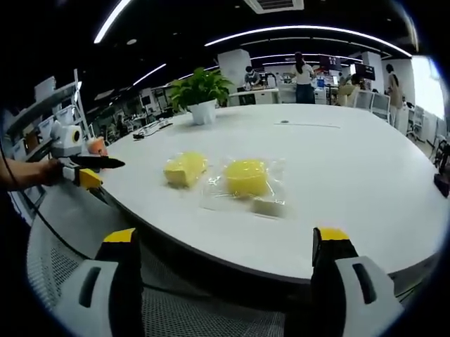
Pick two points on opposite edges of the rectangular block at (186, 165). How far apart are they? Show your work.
Real size ≈ 10.4 cm
Edge pixels: (169, 184), (199, 153)
Size in pixels = √((199 - 169)² + (184 - 153)²) = 43 px
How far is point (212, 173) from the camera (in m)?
0.347
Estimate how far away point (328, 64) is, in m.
2.015
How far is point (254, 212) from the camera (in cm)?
22.4
